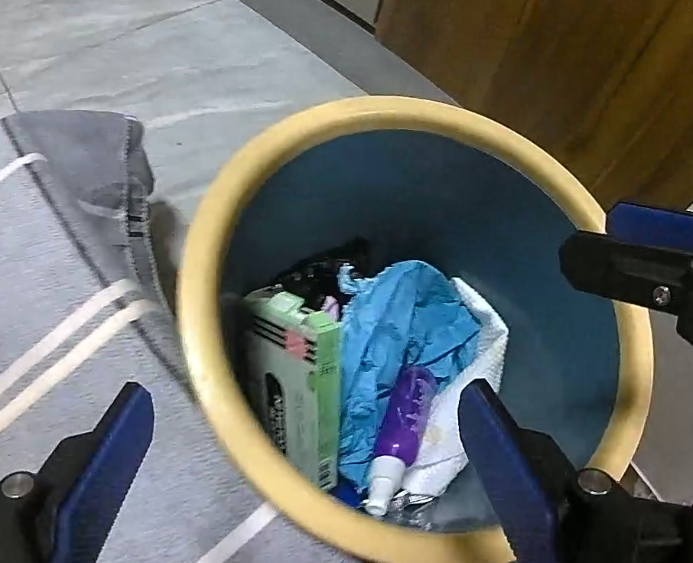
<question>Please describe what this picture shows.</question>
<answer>The picture shows a round bin with a yellowish rim, holding a green box, a purple bottle with a white top, crumpled blue material and a white tissue, beside a grey striped fabric.</answer>
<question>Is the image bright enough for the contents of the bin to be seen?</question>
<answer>Yes, the lighting is sufficient for the contents of the bin to be seen.</answer>
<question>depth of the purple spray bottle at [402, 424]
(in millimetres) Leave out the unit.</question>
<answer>310</answer>
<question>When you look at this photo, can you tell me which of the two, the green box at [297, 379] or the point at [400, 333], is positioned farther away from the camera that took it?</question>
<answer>point at [400, 333]</answer>
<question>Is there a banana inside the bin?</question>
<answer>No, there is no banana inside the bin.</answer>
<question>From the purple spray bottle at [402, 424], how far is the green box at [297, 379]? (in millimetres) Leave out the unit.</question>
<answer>86</answer>
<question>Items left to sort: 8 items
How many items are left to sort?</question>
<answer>There are 8 items left to sort.</answer>
